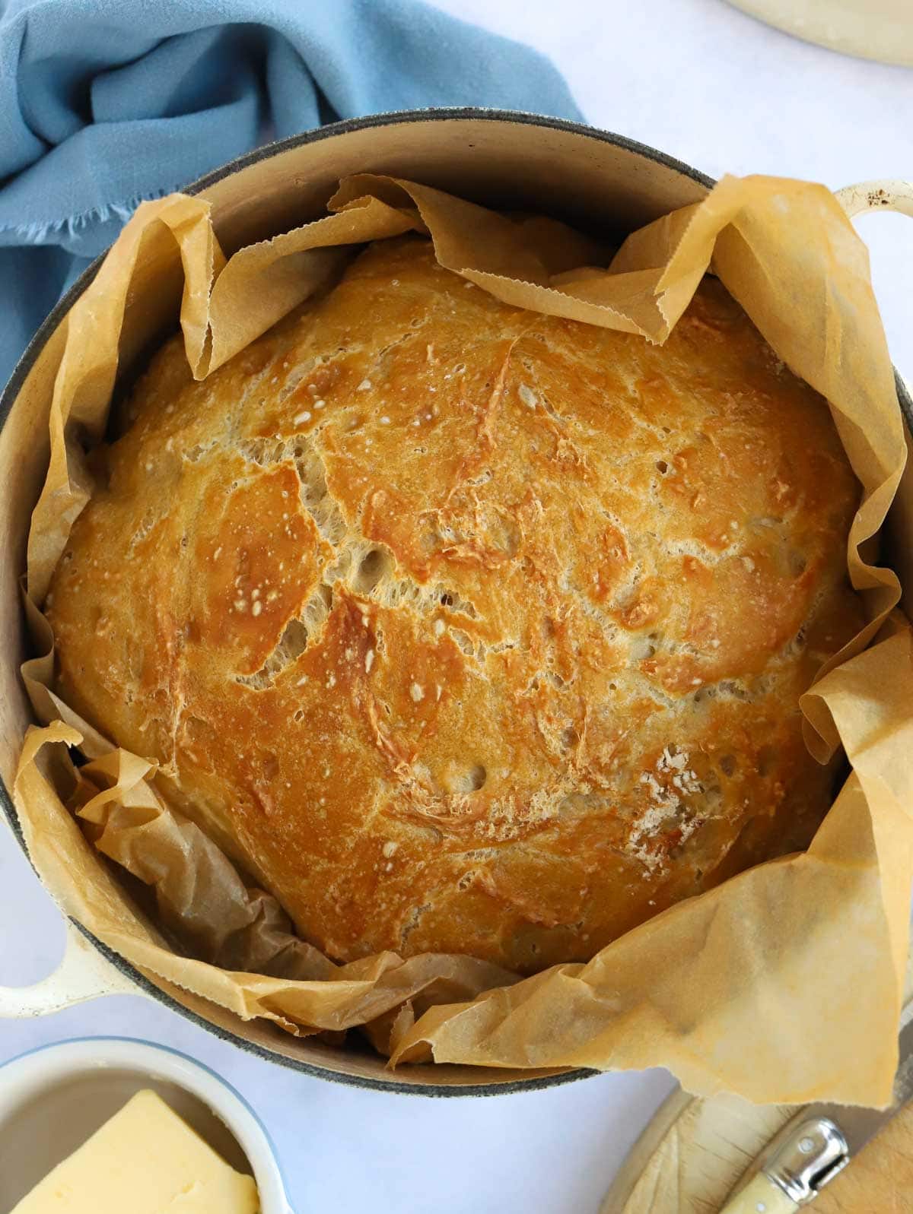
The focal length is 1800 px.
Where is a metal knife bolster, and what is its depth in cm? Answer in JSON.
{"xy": [805, 1157], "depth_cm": 53.3}
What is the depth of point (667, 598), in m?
0.456
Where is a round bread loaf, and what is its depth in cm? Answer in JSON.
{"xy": [467, 613], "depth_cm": 45.4}
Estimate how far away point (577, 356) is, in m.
0.468
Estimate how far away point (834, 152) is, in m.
0.567
